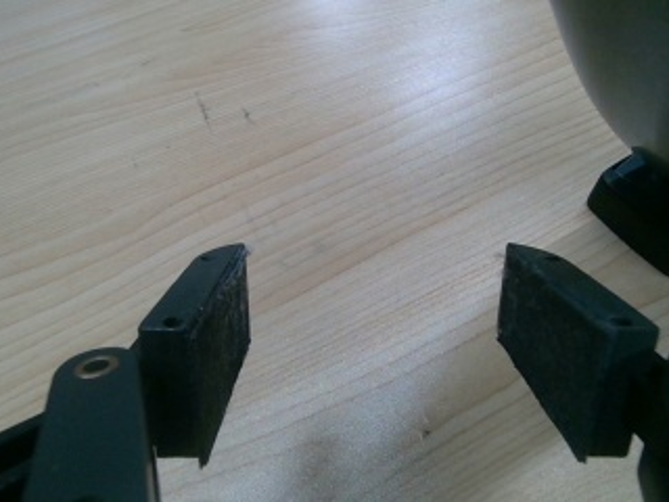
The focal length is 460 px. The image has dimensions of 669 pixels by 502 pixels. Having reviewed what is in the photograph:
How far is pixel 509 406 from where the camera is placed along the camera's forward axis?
5.61 inches

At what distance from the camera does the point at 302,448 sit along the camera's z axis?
0.467 ft

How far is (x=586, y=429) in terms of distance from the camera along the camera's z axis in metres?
0.076

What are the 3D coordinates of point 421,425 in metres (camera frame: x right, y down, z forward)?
(0.027, 0.055, 0.142)

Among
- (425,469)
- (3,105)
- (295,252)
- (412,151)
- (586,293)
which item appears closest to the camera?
(586,293)

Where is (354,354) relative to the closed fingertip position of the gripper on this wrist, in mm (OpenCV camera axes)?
(-1, 29, 45)

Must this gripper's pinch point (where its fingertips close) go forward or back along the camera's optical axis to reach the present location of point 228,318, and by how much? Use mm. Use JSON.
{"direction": "back", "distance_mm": 23}

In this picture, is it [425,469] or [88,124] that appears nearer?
[425,469]

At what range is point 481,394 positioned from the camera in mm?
146

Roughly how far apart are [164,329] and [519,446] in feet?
0.375

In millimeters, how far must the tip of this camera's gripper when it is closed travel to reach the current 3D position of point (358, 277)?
64

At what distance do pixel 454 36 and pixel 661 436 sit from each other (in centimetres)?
25.4

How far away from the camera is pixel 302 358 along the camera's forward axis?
16.0 centimetres

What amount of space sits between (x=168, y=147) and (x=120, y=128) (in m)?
0.039

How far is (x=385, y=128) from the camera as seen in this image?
226mm

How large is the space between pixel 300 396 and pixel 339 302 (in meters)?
0.038

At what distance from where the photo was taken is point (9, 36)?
339 mm

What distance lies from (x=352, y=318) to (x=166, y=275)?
8.1 centimetres

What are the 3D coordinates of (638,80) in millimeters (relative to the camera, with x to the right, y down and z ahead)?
(61, -34, 90)

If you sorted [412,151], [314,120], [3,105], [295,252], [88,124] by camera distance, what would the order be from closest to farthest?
[295,252], [412,151], [314,120], [88,124], [3,105]

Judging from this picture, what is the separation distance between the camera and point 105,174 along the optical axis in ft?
0.760

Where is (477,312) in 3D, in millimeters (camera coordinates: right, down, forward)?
(51, 22, 162)

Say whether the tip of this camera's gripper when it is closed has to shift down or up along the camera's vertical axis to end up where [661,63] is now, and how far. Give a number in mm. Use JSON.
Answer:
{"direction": "up", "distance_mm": 41}

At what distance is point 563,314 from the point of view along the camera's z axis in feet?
0.270

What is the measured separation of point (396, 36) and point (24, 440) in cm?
27.5

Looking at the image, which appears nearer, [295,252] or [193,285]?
[193,285]

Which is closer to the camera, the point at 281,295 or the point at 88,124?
the point at 281,295
